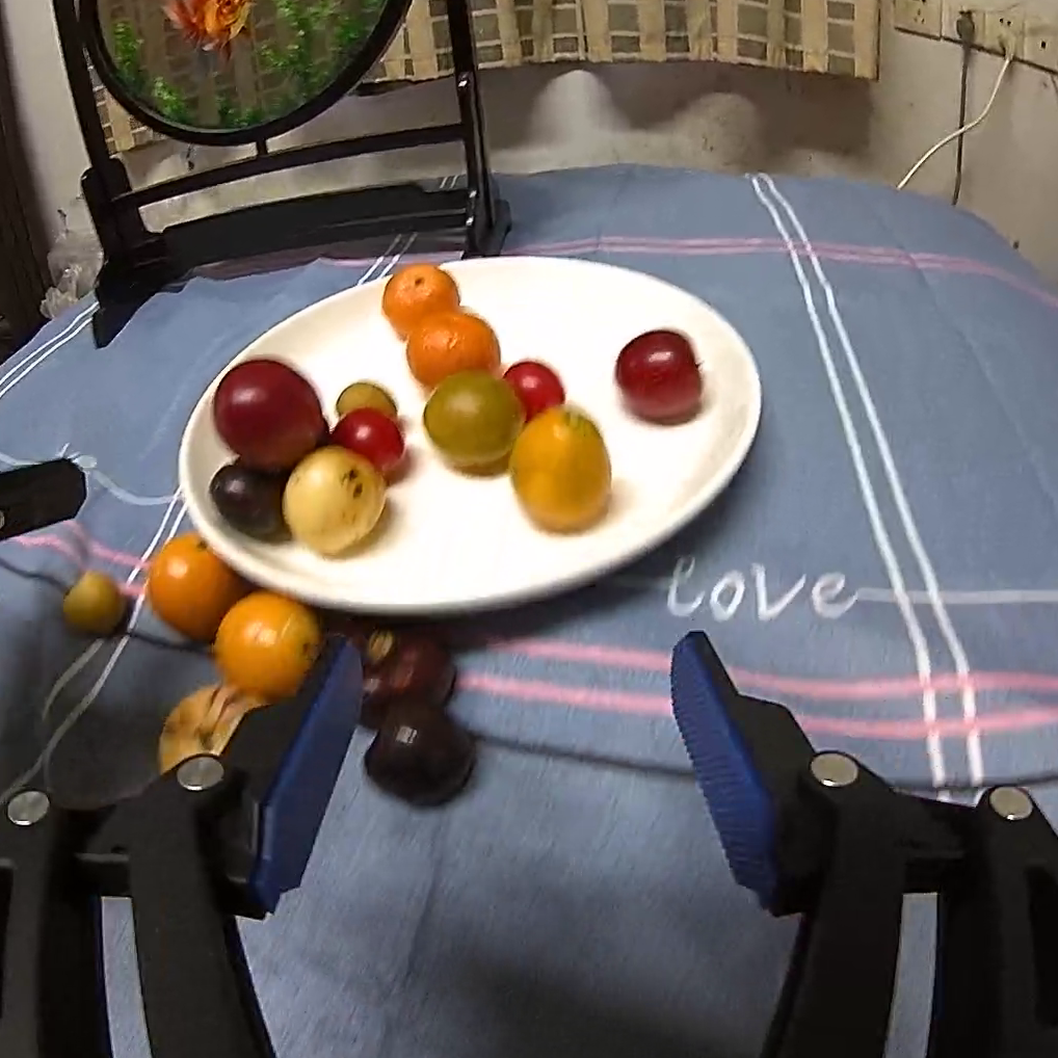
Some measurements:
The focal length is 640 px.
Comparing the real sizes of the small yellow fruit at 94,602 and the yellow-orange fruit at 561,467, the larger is the yellow-orange fruit.
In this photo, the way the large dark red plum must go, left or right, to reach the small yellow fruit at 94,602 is left.
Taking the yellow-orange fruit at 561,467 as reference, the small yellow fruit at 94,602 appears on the left side in the photo.
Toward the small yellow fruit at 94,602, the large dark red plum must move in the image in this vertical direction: down.
